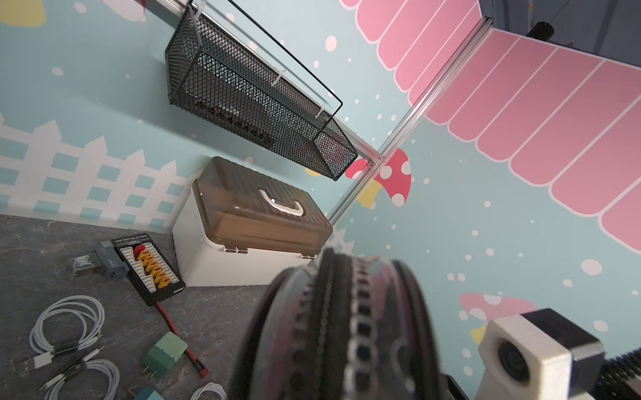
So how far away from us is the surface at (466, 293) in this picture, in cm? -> It's roughly 64.9 cm from the lens.
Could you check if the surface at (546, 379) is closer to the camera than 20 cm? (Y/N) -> Y
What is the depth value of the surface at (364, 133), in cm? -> I'd say 80.6 cm.
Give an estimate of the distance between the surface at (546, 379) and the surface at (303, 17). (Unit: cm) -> ~61.0 cm
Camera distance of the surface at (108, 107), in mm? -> Looks like 441 mm.
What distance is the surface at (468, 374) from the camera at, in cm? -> The camera is 60.7 cm from the surface at (468, 374).
